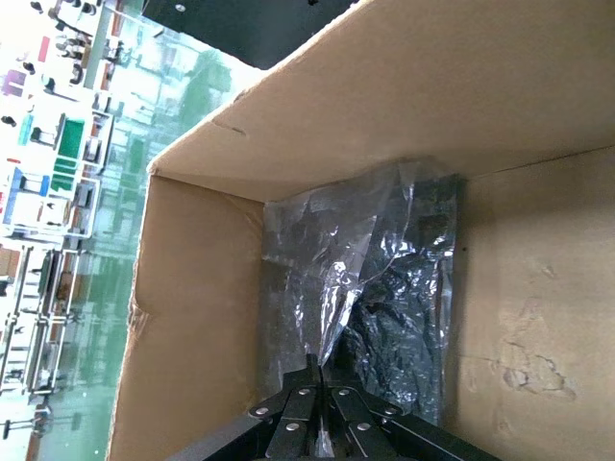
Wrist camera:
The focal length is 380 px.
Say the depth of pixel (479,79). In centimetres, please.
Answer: 14.7cm
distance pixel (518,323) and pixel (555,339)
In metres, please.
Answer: 0.020m
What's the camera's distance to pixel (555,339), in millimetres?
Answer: 195mm
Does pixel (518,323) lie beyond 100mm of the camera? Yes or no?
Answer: yes
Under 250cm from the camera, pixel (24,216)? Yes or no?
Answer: no
